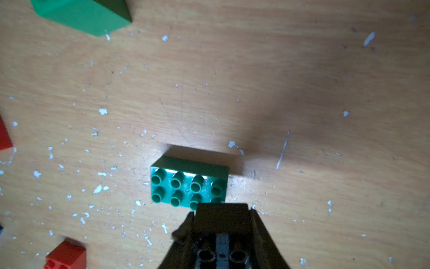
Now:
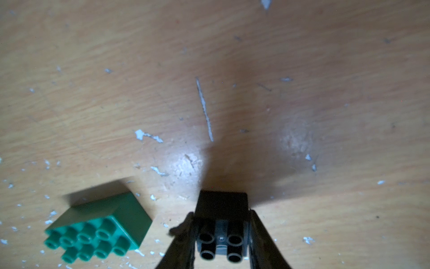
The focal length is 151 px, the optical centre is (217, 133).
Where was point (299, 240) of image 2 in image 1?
[297, 260]
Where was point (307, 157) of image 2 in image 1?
[328, 202]
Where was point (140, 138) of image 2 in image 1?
[230, 146]
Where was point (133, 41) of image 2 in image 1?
[264, 94]
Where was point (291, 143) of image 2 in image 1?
[323, 190]
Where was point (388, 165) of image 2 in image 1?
[371, 225]
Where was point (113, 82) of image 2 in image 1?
[236, 107]
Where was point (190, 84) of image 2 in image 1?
[283, 131]
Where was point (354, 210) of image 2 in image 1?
[341, 249]
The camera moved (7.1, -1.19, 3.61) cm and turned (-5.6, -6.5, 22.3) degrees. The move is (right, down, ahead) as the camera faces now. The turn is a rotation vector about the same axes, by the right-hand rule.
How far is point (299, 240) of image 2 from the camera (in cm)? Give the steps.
Match in image 1: (297, 260)
Lens distortion: small, but non-square pixels can throw off triangulation
Estimated depth ≈ 11.0 cm
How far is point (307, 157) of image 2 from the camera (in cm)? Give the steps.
Match in image 1: (328, 202)
Lens distortion: small
Corrected for the turn = (328, 202) rotated by (5.6, 6.5, -22.3) degrees = (370, 138)
Shift in x = 370 − 307 = 63 px
Pixels from centre = 370 − 217 = 153 px
Depth = (focal length × move right − pixels from centre × move ahead) / shift = (151 × 7.1 − 153 × 3.61) / 63 = (1072.1 − 552.33) / 63 = 519.77 / 63 = 8.3 cm
